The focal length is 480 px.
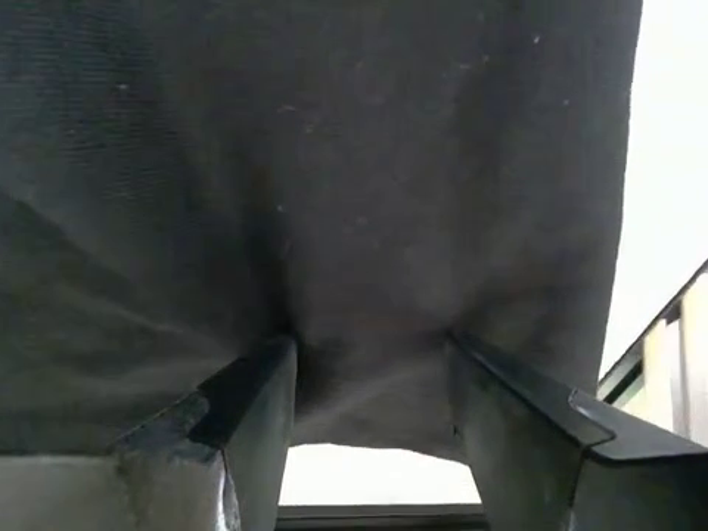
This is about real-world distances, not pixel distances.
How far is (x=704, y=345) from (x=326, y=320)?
11.7cm

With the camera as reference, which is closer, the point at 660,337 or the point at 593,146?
the point at 593,146

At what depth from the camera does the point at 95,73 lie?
0.232 ft

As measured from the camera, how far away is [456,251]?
0.10 meters

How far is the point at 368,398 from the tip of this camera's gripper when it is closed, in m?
0.02

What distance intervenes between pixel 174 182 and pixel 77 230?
2.0 centimetres

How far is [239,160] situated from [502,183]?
0.05 m

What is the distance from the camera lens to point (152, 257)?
8.9cm

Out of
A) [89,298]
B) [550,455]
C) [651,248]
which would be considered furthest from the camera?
[651,248]

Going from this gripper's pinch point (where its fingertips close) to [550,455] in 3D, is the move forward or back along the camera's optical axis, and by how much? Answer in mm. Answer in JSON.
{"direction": "back", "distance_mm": 45}

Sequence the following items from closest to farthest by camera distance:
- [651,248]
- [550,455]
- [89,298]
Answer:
[550,455] → [89,298] → [651,248]

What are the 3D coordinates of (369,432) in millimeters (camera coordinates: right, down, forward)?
(4, 47, 133)

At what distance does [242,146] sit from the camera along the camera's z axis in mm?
83

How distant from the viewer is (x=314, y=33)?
0.247 ft

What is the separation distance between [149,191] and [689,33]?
0.351 feet

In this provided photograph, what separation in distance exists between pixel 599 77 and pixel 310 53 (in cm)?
5.2

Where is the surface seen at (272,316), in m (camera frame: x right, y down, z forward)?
(-0.018, 0.011, 0.104)

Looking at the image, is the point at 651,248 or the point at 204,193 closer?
the point at 204,193

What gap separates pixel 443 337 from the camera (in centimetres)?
11.4

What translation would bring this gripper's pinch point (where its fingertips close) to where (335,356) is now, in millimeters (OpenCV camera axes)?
(-7, 1, 1)

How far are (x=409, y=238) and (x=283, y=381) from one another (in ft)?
0.12

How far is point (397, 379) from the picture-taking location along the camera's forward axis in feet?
0.39

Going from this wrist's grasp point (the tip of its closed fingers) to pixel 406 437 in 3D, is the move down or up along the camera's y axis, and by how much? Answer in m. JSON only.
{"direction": "down", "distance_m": 0.028}

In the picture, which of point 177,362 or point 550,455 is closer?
point 550,455

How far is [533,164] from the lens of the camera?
0.312 feet

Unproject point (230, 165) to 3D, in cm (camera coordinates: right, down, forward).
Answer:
(-2.2, -1.8, 8.5)

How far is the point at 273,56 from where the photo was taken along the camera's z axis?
0.250 ft
